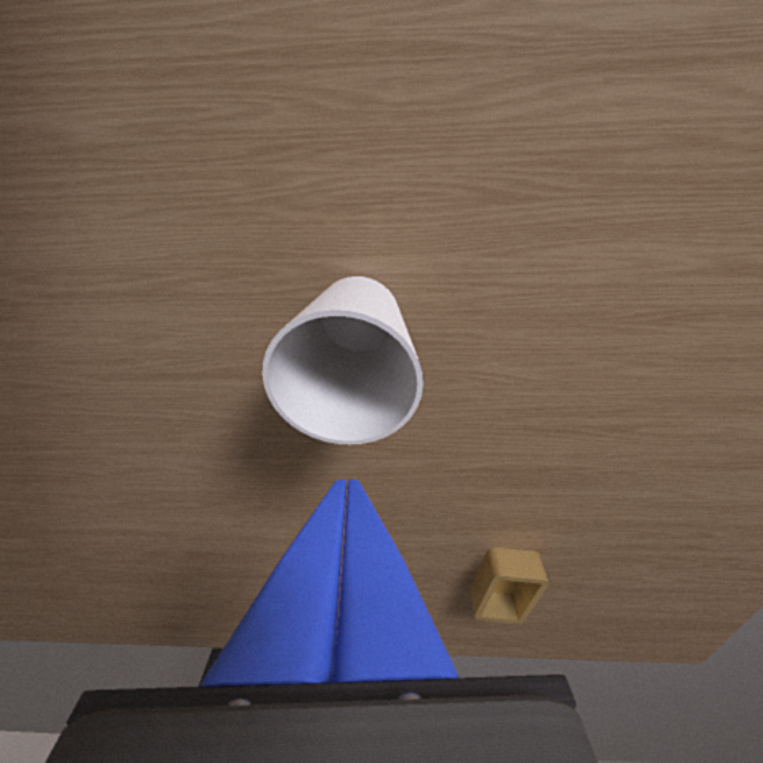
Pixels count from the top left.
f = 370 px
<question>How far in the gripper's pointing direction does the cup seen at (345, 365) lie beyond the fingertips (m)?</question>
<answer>~0.138 metres</answer>
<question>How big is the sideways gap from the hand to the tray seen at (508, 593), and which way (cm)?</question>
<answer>Right by 18.3 centimetres</answer>
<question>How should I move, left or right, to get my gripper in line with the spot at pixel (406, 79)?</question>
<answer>Right</answer>
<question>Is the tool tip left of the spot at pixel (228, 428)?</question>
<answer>No</answer>
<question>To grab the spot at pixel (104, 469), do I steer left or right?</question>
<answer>Left</answer>
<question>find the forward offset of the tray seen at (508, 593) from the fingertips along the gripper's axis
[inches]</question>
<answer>~6.6 inches</answer>
